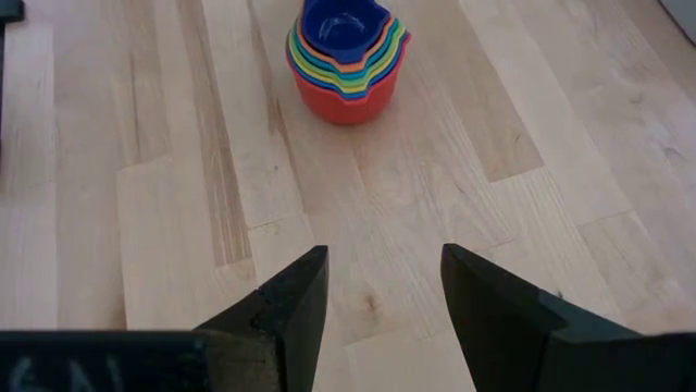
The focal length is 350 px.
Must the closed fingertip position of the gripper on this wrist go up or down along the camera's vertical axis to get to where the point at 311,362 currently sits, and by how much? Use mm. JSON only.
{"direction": "down", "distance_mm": 20}

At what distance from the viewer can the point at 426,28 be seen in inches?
12.57

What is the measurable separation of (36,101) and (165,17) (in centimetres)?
13.5

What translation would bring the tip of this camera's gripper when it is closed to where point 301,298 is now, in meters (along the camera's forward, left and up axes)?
(-0.039, 0.020, -0.002)

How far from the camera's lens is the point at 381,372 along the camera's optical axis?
228 mm

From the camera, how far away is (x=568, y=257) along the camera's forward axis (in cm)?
24.9

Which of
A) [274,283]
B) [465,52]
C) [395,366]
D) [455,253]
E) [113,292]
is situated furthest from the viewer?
[465,52]

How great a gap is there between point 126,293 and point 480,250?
25.5 centimetres

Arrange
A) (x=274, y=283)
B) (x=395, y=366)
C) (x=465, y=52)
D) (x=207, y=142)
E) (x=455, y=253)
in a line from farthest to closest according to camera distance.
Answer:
(x=465, y=52) > (x=207, y=142) > (x=395, y=366) > (x=455, y=253) > (x=274, y=283)

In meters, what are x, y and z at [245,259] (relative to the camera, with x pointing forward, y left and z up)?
(0.254, 0.075, -0.044)

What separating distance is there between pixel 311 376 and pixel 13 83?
398mm

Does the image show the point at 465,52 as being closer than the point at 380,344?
No

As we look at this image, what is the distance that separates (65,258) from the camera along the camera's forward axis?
258mm

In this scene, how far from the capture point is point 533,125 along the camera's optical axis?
0.932 ft

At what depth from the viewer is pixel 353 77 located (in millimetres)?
234

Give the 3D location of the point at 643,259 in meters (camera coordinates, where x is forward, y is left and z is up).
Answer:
(0.247, -0.209, -0.044)

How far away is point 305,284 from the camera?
0.076m

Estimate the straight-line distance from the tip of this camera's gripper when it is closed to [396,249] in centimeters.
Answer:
14.8

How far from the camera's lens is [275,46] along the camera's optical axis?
1.040ft

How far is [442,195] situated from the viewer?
0.875ft

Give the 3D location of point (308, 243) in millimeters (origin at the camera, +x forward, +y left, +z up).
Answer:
(257, 30, -33)

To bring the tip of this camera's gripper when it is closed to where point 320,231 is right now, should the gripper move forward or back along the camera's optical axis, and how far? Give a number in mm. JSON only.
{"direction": "forward", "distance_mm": 151}

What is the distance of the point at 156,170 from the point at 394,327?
21.9cm

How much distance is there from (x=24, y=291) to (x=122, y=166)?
11.0cm

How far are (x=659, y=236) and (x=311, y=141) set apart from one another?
268 mm

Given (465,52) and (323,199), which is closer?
(323,199)
